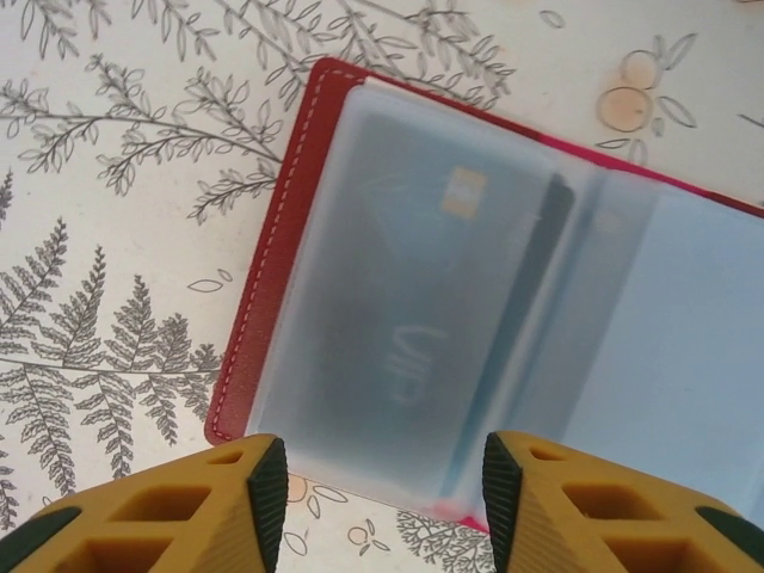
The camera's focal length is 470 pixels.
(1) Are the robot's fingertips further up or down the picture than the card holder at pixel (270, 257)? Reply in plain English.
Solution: The robot's fingertips are further down in the picture.
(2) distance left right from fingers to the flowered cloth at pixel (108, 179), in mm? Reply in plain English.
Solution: The left-right offset of the flowered cloth at pixel (108, 179) with respect to the end effector is 74 mm to the left.
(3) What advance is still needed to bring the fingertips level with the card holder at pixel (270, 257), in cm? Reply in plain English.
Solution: The forward distance from the fingertips along the tool axis to the card holder at pixel (270, 257) is 4.6 cm.
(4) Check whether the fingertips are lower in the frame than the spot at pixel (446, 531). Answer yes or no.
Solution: No.
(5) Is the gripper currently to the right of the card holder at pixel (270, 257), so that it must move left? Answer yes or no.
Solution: Yes.
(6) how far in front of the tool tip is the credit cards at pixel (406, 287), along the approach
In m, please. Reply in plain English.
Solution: In the pointing direction, the distance still to close between the jaws and the credit cards at pixel (406, 287) is 0.038 m.
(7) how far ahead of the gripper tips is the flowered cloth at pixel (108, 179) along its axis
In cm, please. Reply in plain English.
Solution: To be level with the flowered cloth at pixel (108, 179), the gripper must still advance 5.6 cm.
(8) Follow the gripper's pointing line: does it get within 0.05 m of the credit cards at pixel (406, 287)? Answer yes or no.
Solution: Yes.
